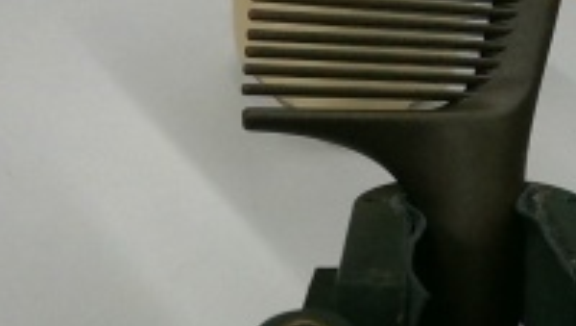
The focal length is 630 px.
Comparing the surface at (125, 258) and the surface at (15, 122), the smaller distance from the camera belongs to the surface at (125, 258).
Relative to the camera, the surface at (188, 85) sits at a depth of 28.9 cm.
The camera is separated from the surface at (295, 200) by 24.6 cm.
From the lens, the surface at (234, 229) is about 23.8 cm away.
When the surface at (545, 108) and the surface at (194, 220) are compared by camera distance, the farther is the surface at (545, 108).
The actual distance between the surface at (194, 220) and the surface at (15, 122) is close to 8.7 cm.
